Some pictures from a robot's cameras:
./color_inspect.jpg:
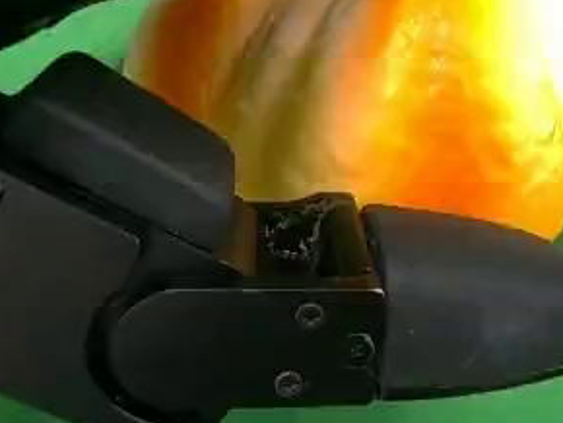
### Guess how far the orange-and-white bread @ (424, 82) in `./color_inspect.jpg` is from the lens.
11.6 centimeters

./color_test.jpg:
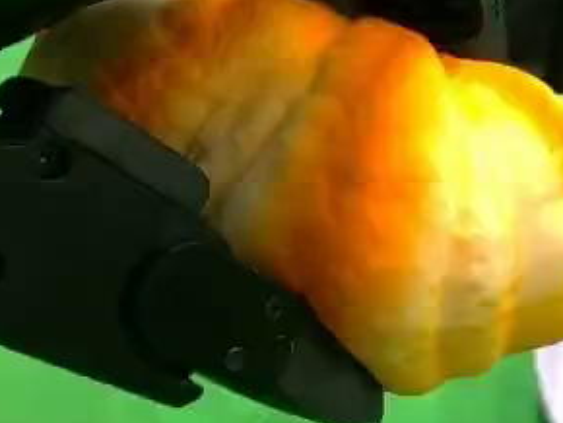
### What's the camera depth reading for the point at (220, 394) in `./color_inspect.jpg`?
8.6 centimeters

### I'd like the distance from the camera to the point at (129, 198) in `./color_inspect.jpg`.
8.5 centimeters

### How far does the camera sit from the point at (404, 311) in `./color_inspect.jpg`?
8.5 centimeters

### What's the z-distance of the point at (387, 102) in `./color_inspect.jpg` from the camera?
11.6 centimeters

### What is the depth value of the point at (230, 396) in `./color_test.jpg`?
27.0 centimeters

